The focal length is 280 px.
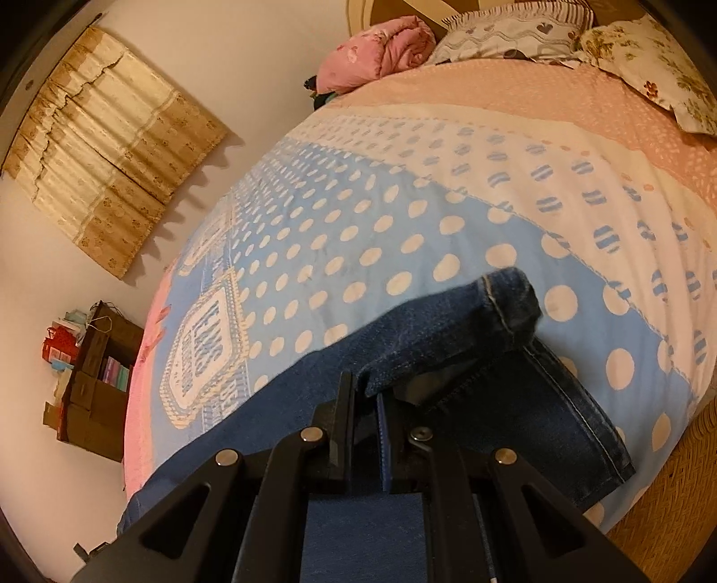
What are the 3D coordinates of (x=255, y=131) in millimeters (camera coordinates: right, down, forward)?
(-775, -1293, 1606)

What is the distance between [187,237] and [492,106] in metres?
2.195

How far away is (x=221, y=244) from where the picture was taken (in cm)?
71.9

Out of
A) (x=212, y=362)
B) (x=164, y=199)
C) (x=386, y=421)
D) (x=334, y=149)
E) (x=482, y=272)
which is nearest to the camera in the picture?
(x=386, y=421)

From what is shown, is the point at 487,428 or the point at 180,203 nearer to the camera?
the point at 487,428

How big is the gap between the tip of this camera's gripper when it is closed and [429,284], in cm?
15.2

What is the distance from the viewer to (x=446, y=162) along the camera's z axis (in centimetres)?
33.9

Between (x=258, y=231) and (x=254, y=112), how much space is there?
1640 mm

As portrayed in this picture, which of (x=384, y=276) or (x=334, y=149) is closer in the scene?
(x=384, y=276)

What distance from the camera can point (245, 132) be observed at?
5.176ft

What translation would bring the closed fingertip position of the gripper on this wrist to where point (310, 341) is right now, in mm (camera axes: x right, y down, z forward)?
(-59, 2, 179)

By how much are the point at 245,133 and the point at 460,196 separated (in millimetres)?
1974

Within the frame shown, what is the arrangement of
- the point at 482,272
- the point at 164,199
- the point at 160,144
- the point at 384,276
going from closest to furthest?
the point at 482,272
the point at 384,276
the point at 160,144
the point at 164,199

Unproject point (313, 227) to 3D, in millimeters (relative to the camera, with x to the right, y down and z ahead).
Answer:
(-81, -136, 447)

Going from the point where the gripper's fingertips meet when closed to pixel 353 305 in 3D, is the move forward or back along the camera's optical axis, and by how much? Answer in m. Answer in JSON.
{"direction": "forward", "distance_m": 0.169}

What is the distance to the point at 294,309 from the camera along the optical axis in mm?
359

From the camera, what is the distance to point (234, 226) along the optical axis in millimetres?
735

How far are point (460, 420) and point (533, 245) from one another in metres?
0.164

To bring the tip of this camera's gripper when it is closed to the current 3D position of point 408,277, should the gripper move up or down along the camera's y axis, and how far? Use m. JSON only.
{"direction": "up", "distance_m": 0.067}

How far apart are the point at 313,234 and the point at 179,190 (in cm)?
186.9

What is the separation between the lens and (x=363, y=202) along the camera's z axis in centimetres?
40.2

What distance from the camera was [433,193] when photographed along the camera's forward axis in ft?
1.047

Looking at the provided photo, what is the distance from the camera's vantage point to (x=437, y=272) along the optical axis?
0.838 feet

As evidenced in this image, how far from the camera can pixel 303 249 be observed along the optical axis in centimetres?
42.6

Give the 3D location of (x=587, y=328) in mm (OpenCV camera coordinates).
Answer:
(167, 15, 152)

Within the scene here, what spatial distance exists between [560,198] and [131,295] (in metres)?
2.687

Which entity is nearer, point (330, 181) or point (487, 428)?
point (487, 428)
